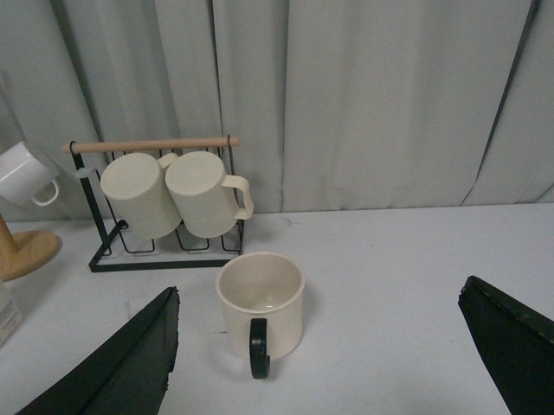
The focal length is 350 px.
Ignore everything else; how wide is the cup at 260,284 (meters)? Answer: 0.079 m
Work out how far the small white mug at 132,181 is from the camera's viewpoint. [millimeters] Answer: 405 mm
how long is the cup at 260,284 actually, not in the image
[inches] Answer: 4.6 in
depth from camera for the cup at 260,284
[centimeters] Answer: 42.1 cm
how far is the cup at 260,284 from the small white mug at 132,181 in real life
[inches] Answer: 7.7 in
